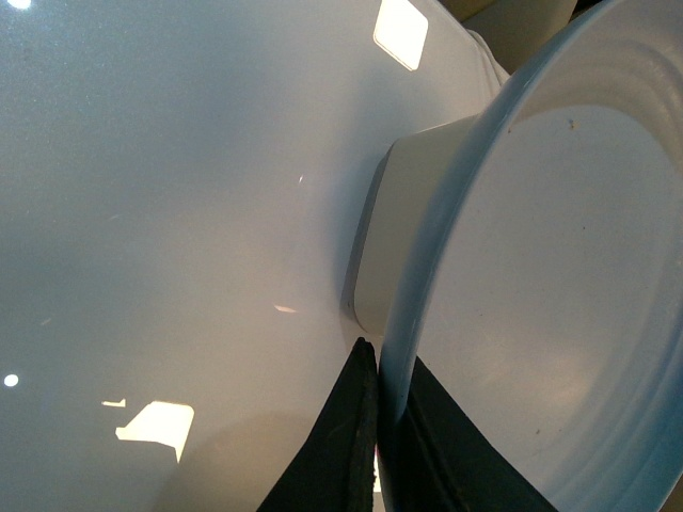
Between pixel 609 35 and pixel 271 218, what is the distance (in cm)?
35.4

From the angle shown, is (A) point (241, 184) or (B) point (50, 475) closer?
(B) point (50, 475)

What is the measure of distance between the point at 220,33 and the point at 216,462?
408 millimetres

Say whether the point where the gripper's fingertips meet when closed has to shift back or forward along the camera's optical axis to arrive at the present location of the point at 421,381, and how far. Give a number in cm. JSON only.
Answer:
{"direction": "back", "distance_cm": 2.0}

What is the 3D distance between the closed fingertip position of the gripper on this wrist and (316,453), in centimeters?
3.9

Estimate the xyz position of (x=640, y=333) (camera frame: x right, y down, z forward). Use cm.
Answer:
(13.5, 3.2, 18.9)

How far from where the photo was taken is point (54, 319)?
32.4cm

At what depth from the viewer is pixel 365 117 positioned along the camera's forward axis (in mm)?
512

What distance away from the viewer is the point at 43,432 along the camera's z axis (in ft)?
1.044

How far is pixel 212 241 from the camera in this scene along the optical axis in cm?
40.0

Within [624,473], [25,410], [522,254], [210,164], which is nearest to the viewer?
[522,254]

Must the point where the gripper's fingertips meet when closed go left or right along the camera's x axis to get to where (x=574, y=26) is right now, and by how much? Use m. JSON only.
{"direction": "right", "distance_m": 0.042}

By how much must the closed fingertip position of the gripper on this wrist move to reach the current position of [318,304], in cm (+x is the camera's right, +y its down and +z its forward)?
(-3.4, 2.5, 36.5)

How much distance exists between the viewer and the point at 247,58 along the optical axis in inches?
16.70

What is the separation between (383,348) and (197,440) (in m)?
0.360

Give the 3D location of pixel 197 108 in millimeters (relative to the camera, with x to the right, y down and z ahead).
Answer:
(-133, -143, 394)

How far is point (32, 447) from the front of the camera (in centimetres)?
31.5

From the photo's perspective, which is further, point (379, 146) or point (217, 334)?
point (379, 146)

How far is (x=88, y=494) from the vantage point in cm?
33.5

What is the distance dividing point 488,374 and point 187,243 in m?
0.318

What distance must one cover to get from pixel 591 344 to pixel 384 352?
0.127 meters

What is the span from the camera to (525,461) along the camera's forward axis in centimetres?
16.0

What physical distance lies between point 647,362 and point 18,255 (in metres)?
0.399

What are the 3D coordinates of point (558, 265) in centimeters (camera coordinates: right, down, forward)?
(7.4, 0.1, 14.3)

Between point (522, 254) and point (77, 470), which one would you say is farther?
point (77, 470)

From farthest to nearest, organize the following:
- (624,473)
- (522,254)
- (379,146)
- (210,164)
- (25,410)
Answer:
(379,146) > (210,164) > (25,410) > (624,473) > (522,254)

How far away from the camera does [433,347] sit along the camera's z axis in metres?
0.116
